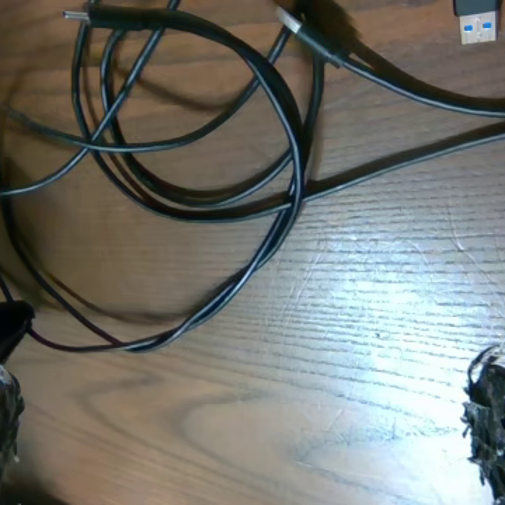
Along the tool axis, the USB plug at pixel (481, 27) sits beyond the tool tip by 11.5 centimeters.
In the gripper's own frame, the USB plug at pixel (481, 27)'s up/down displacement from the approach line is 7.7 centimeters up.
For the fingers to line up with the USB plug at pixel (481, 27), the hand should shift 9.2 centimeters to the right.
